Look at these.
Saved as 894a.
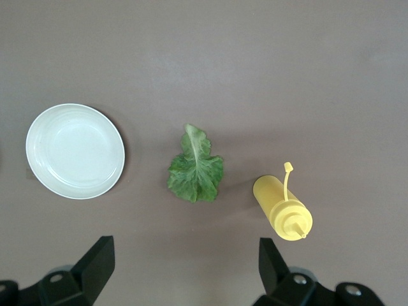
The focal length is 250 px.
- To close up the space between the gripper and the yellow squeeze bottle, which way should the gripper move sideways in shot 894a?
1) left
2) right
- 2
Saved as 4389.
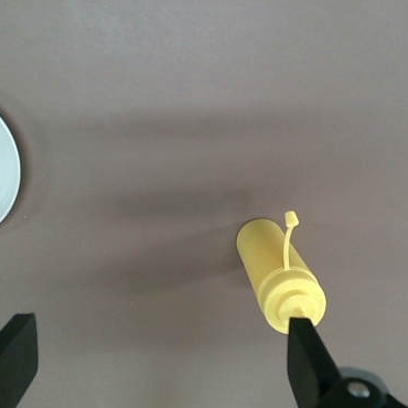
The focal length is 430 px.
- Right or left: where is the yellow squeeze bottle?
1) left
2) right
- 2
